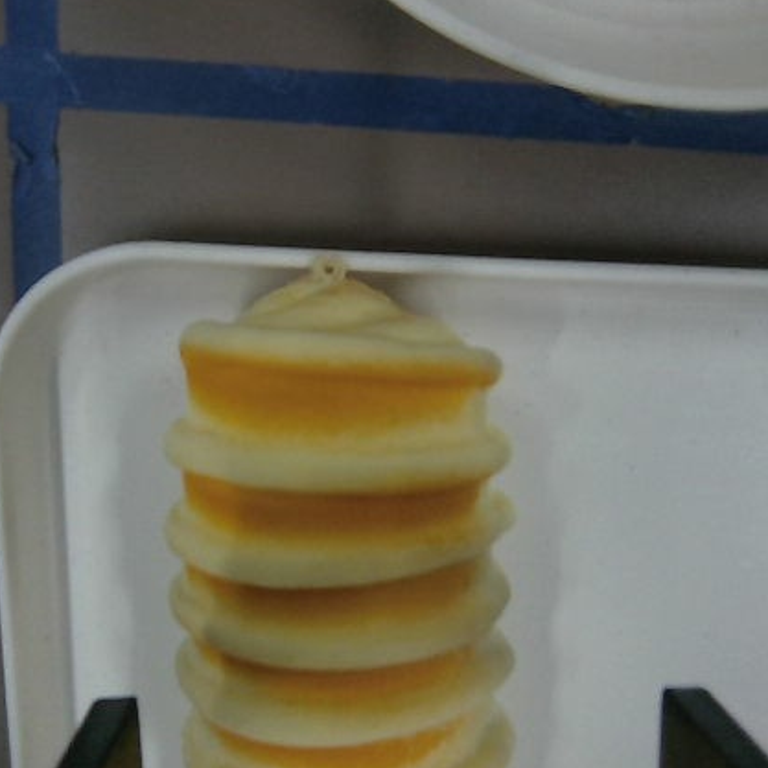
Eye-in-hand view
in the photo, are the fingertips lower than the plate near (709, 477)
Yes.
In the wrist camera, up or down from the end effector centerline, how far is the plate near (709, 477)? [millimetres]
41 mm up.
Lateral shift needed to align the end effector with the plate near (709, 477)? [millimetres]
69 mm to the right.
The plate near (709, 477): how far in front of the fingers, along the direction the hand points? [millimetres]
26 mm.
